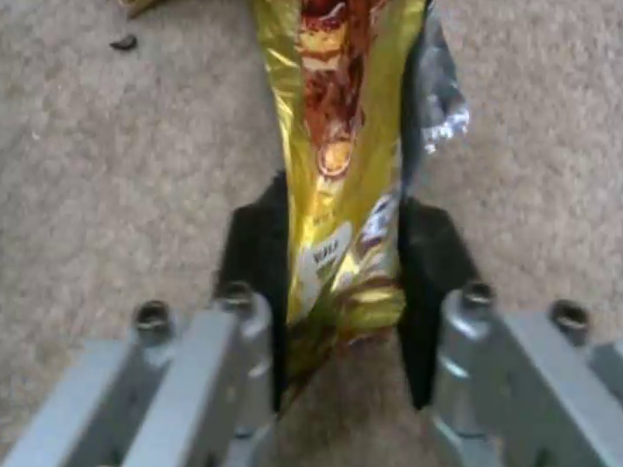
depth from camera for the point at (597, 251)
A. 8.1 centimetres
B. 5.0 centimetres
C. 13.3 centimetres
C
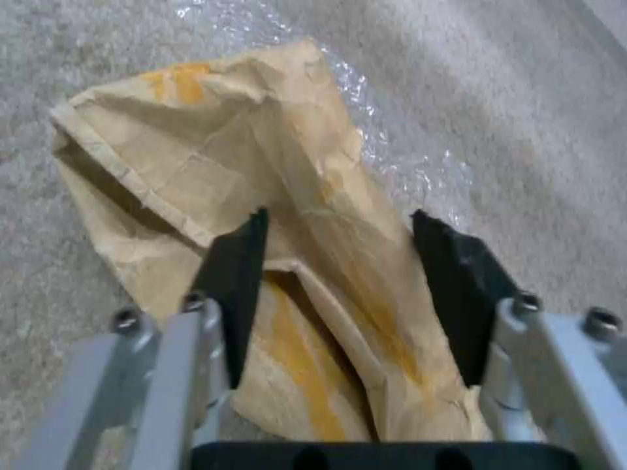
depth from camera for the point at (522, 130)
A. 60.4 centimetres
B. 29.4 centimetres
B
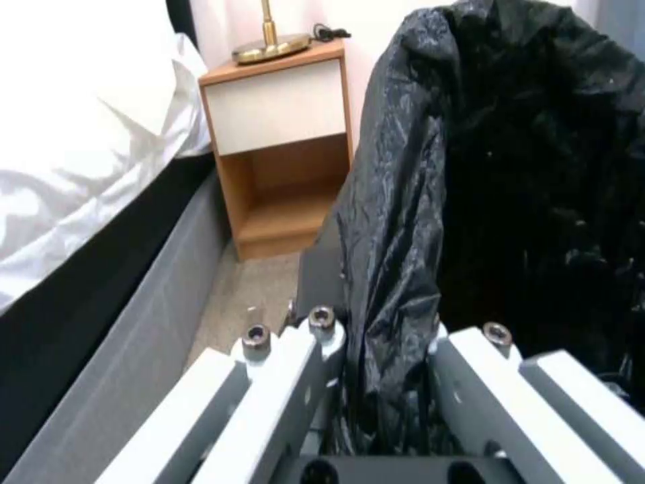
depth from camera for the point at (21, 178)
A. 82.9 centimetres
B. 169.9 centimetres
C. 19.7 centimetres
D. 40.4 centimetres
D
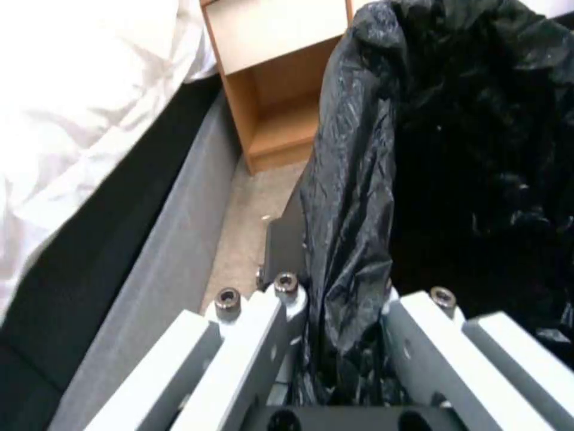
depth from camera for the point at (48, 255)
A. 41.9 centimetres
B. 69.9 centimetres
A
